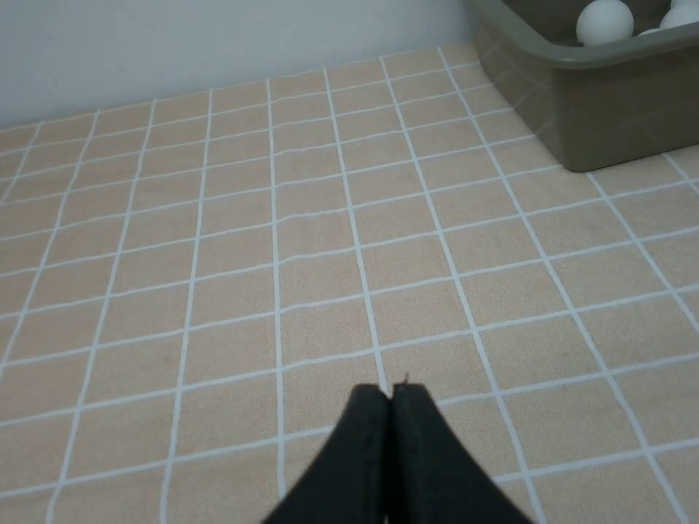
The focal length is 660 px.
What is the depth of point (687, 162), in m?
0.389
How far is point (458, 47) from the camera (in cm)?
55.3
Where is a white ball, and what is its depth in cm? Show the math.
Location: (604, 22)
Endpoints: (577, 22), (633, 22)
Size in the image = 633 - 577 = 56 px
Actual size ≈ 3.8 cm
Depth = focal length · actual size / size in the image = 660 · 3.8 / 56 = 44.8 cm
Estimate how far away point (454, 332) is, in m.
0.315
